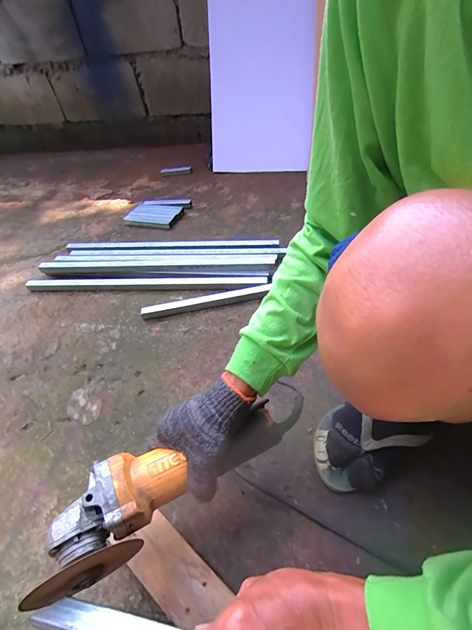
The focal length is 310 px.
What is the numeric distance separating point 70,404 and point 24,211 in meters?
0.907

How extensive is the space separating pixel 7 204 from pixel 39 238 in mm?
336

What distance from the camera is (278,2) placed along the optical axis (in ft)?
3.738

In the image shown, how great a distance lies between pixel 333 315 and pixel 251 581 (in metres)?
0.269

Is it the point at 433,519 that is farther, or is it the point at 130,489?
the point at 433,519

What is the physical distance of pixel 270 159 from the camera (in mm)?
1308

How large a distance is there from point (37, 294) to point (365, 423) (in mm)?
796

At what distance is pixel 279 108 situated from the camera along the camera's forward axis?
49.76 inches

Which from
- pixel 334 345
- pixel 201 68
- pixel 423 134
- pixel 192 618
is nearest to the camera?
pixel 334 345

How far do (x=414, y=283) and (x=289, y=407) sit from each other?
1.387 ft

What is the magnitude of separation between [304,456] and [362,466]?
8.2 centimetres

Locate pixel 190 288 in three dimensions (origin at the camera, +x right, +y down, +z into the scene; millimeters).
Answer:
(-108, -64, 741)

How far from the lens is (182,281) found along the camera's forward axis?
74.5 cm

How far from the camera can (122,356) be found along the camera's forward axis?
24.66 inches

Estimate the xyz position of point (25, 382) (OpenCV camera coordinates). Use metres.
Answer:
(-0.407, 0.131, 0.600)

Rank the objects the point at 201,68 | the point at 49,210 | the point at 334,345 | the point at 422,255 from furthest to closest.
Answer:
the point at 201,68 → the point at 49,210 → the point at 334,345 → the point at 422,255

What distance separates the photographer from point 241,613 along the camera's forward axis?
0.789 ft

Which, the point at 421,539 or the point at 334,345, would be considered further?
the point at 421,539

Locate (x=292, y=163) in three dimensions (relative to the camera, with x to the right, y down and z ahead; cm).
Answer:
(24.9, -66.8, 137.4)

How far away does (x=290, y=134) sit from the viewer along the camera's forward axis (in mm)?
1320

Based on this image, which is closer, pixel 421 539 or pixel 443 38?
pixel 443 38

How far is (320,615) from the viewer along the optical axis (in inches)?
9.53

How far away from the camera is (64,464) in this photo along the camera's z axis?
1.601 ft
